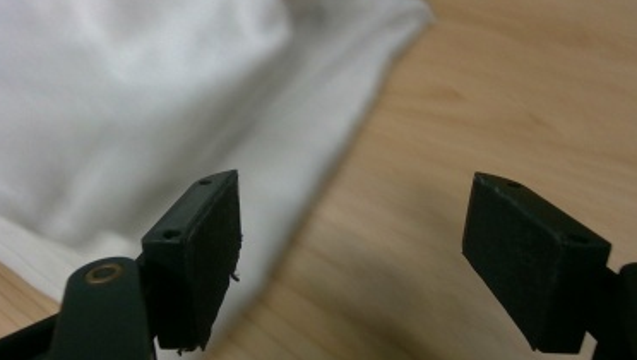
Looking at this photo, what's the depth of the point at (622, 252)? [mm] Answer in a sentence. The point at (622, 252) lies at roughly 131 mm from the camera.
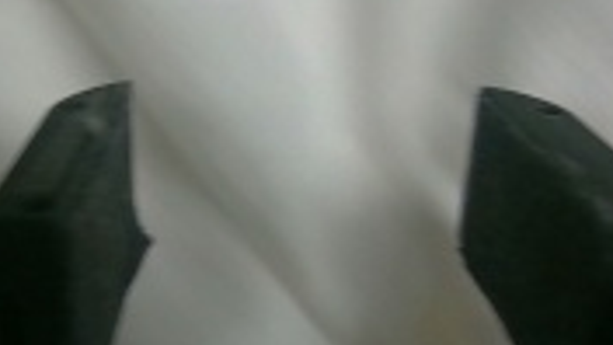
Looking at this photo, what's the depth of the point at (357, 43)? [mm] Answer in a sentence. The point at (357, 43) lies at roughly 191 mm from the camera.
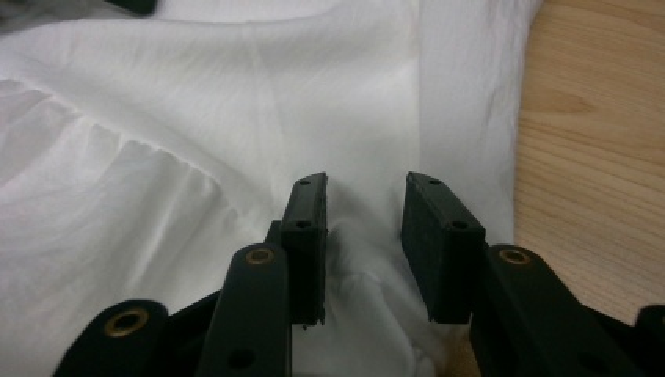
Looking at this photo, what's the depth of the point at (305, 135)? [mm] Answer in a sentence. The point at (305, 135) lies at roughly 119 mm from the camera.
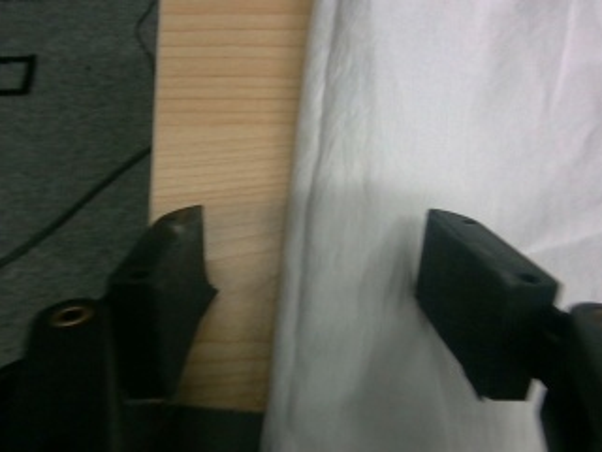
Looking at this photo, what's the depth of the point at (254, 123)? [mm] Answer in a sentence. The point at (254, 123) lies at roughly 144 mm from the camera.
